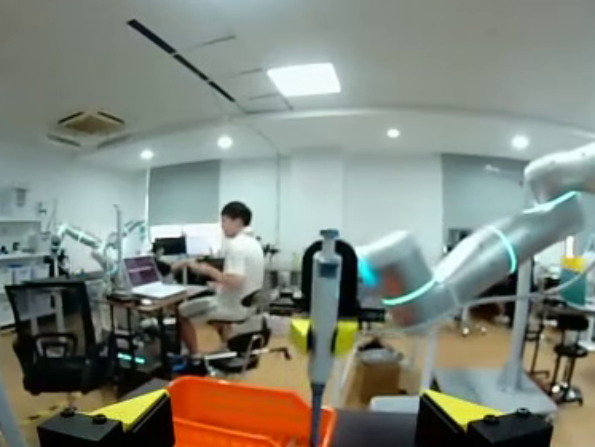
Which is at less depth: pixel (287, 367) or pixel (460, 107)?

Closer: pixel (287, 367)

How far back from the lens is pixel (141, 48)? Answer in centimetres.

225 cm.

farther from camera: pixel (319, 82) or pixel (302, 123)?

That would be pixel (302, 123).

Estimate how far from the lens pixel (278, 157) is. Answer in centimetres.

It's roughly 566 cm from the lens.

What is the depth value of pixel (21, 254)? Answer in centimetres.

Roughly 344 cm.

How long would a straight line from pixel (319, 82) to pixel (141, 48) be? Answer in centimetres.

Estimated: 163 cm.

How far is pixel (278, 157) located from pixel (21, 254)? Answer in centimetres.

roughly 428 cm

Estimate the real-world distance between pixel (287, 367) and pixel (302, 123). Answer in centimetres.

Roughly 283 cm in a straight line.

